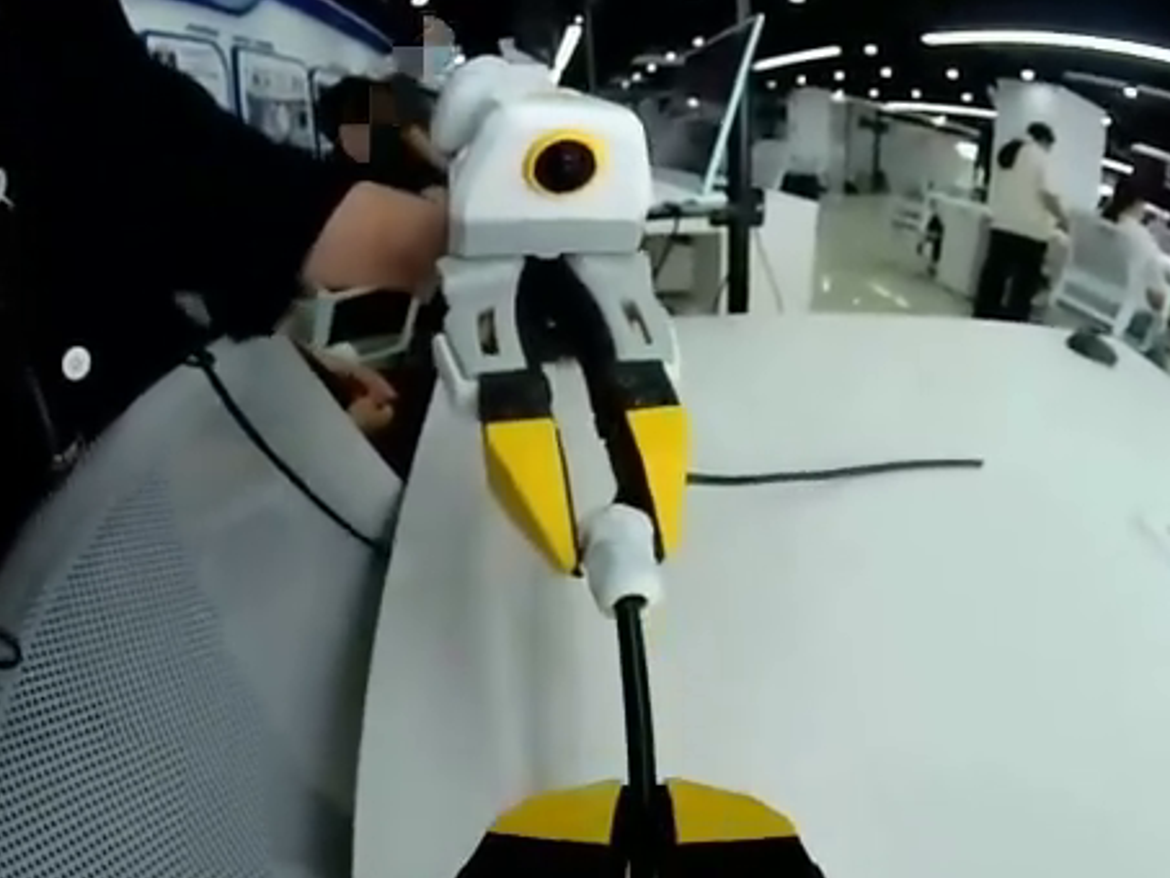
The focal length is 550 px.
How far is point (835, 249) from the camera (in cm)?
405.9
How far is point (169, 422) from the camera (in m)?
0.202
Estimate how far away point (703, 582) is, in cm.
29.7
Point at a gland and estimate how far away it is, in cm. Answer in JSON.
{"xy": [618, 559], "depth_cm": 14.6}
